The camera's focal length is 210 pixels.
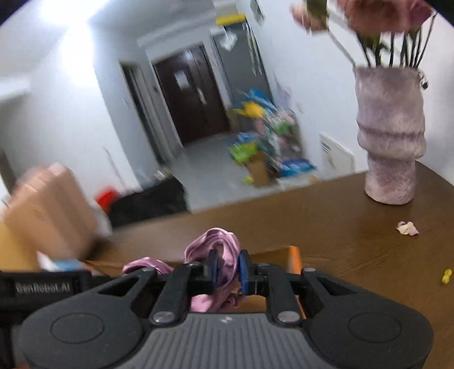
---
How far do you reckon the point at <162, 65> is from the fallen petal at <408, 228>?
16.0 feet
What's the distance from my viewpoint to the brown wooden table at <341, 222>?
1.0 feet
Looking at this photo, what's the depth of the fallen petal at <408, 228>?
0.8 feet
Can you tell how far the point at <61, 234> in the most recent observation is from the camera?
1.2 feet
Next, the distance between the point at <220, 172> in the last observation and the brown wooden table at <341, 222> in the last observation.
8.2 feet
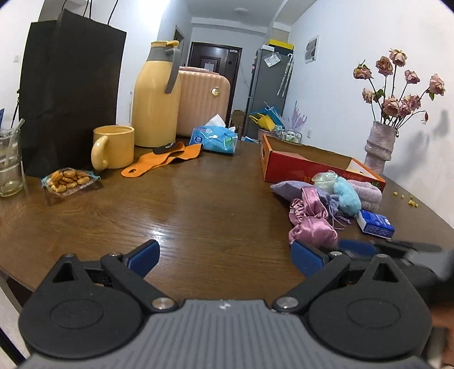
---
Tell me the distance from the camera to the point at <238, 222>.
1.0 feet
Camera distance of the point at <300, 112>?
7.7 feet
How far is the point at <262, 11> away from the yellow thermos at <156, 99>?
12.9 feet
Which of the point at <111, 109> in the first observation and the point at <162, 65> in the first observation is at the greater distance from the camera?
the point at <162, 65> in the first observation
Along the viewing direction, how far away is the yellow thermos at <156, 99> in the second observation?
1.7 feet
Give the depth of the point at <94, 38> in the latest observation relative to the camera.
1.0 feet
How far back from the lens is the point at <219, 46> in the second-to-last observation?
7.7 feet
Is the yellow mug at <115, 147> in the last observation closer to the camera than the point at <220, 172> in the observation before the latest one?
yes
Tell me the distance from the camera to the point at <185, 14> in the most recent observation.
10.0 feet
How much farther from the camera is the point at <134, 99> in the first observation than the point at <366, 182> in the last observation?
8.7 feet
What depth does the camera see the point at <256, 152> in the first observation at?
7.8 feet
